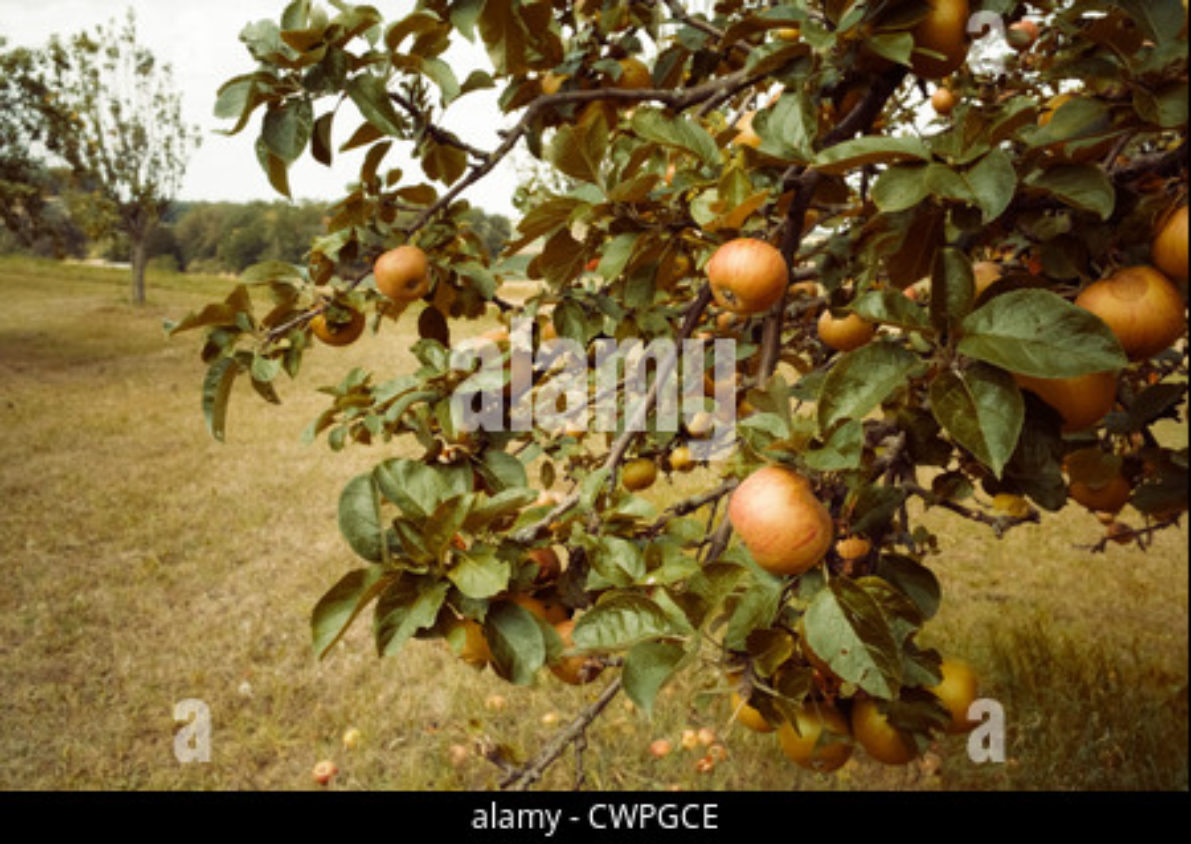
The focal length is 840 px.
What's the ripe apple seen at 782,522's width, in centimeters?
About 7.3 cm
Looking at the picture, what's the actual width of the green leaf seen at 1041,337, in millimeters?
About 48 mm
